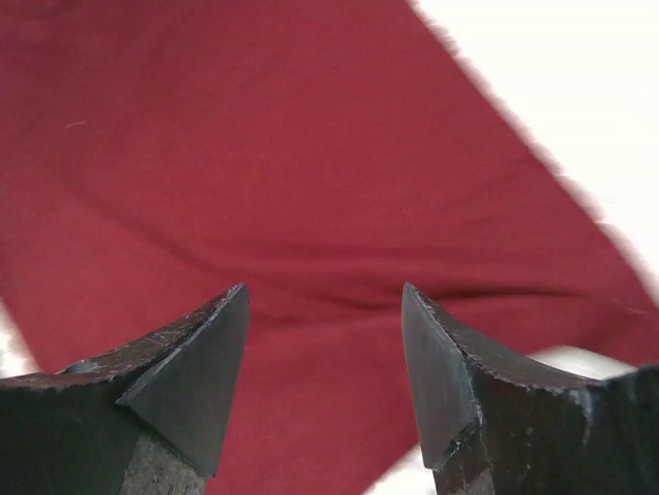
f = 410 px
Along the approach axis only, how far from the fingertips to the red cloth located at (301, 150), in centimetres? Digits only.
17.7
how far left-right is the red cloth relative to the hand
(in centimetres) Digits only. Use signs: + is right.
-2.5
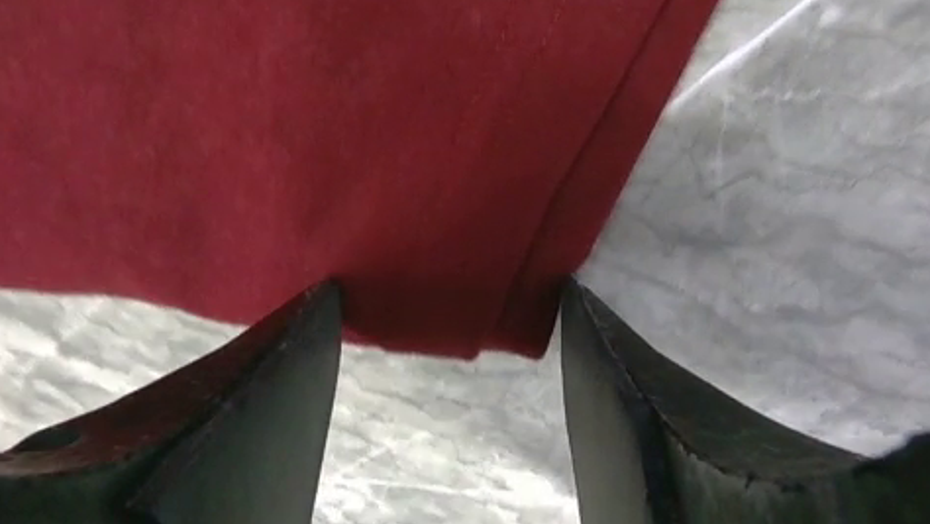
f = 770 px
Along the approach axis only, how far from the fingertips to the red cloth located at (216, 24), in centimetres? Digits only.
2.9
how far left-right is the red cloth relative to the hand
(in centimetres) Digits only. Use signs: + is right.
-4.0
